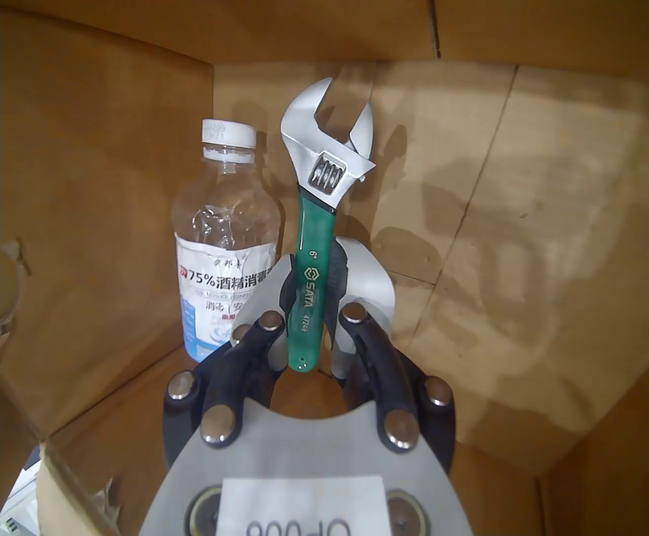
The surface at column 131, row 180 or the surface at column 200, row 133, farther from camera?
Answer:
The surface at column 200, row 133 is the more distant one.
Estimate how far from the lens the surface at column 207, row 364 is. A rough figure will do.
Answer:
The surface at column 207, row 364 sits about 76 millimeters away.
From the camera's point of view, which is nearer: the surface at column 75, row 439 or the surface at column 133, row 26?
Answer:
The surface at column 133, row 26, I think.
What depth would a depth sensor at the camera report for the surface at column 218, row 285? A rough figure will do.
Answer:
I'd estimate 140 millimeters.
